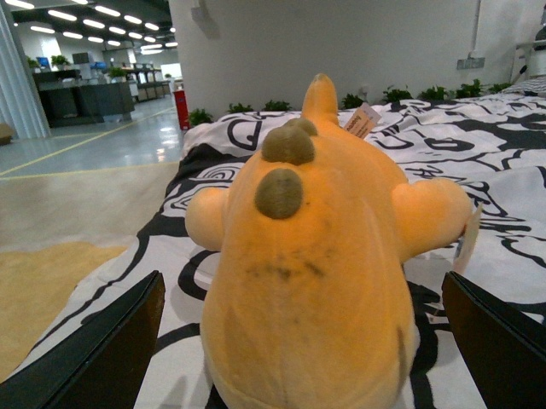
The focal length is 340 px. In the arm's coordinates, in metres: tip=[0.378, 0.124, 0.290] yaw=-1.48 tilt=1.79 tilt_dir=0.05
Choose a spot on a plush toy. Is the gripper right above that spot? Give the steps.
Plush toy: at (308, 327)
Where the gripper would land: (310, 367)
Gap right in the picture ≈ 0.002 m
Gap up in the picture ≈ 0.007 m
Picture right, in the arm's axes = (cos(yaw), sin(yaw)) = (cos(-1.48), sin(-1.48)) = (0.091, -0.996)
Picture up, in the arm's axes = (-sin(yaw), cos(yaw)) = (0.996, 0.091)
Move = gap right · picture right + gap up · picture up = 0.002 · (0.091, -0.996) + 0.007 · (0.996, 0.091) = (0.007, -0.001) m
Target = tip + move = (0.378, 0.124) + (0.007, -0.001) = (0.385, 0.123) m
Length of the move = √(0.007² + (-0.001)²) = 0.007 m
Lined up (within 0.02 m)? 0.007 < 0.02, so yes
